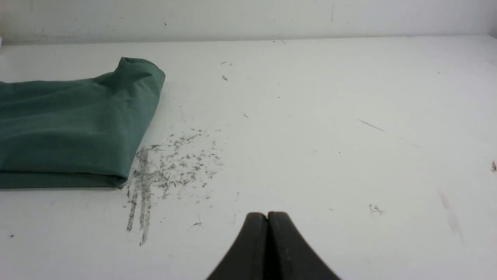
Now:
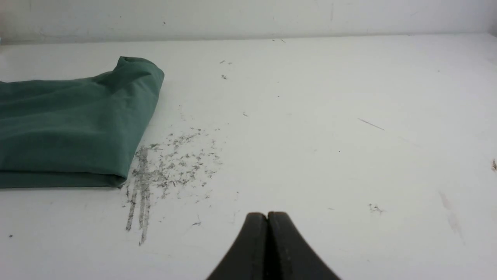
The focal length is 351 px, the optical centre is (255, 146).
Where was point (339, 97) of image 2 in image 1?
[339, 98]
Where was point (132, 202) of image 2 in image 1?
[133, 202]
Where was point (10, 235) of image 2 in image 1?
[11, 235]
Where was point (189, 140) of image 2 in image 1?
[189, 141]
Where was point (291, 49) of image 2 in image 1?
[291, 51]
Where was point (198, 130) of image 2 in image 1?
[199, 131]
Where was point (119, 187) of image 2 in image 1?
[120, 188]
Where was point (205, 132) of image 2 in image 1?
[205, 133]
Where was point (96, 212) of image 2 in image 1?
[97, 212]
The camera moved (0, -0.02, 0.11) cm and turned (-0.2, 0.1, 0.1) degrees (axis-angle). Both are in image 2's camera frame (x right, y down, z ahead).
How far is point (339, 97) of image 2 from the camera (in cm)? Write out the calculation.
Same point in image 1: (339, 98)
Lens distortion: small
Corrected for the turn = (339, 98) rotated by (0.2, -0.1, -0.1) degrees = (338, 97)
Parallax in x = 338 - 339 = -1 px, too small to triangulate
Estimated depth ≈ 50.5 cm
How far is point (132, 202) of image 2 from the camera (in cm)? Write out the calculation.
Same point in image 1: (133, 202)
Lens distortion: small
Corrected for the turn = (133, 202) rotated by (0.2, -0.1, -0.1) degrees = (132, 201)
Parallax in y = 201 - 202 = -1 px, too small to triangulate
Estimated depth ≈ 33.0 cm
